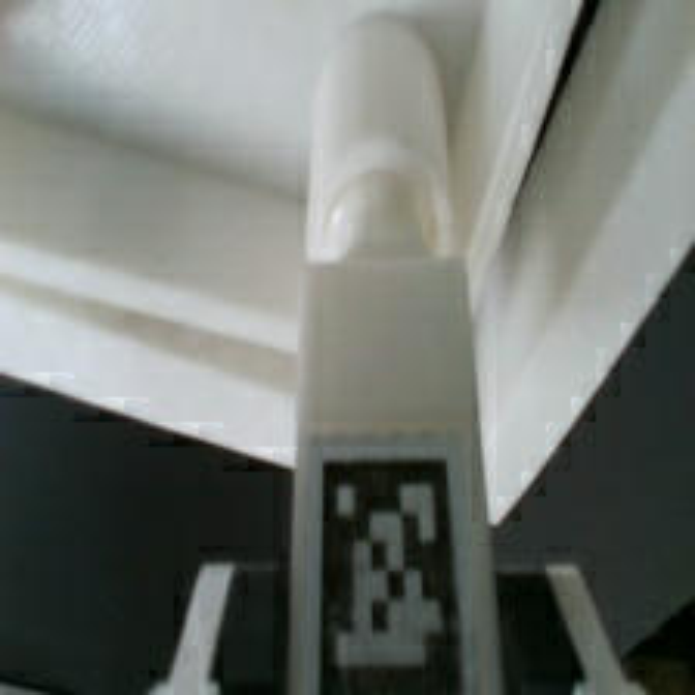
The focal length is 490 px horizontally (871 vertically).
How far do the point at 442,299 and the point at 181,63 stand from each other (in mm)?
79

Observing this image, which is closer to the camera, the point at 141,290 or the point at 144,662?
the point at 141,290

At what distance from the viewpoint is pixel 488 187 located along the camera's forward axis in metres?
0.109

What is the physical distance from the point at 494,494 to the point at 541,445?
0.063ft

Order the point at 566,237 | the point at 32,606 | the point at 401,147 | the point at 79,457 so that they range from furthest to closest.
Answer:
the point at 32,606 → the point at 79,457 → the point at 566,237 → the point at 401,147

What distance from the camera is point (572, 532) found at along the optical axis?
0.218 metres

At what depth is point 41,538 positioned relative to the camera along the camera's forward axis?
23.2 cm

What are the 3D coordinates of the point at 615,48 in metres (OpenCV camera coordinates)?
(0.053, -0.034, 0.100)

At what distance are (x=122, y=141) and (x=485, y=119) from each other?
3.69 inches

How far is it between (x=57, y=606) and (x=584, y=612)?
0.915ft

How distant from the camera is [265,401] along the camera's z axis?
13.4 centimetres

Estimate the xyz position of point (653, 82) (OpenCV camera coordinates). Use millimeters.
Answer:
(56, -27, 92)

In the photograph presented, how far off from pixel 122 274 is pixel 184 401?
2.5 cm

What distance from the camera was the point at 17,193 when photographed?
12.3 cm

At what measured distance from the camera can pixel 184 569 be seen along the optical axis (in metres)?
0.242

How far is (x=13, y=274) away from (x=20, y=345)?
0.042 ft

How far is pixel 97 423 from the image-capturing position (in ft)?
0.622

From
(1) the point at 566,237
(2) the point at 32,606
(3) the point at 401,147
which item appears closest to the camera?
(3) the point at 401,147

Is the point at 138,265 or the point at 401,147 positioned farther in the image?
the point at 138,265

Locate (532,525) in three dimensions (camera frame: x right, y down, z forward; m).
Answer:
(0.079, 0.045, 0.216)

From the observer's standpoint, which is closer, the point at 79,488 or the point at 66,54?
the point at 66,54

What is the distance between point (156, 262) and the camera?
126 millimetres

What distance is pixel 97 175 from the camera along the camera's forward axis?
0.427 ft
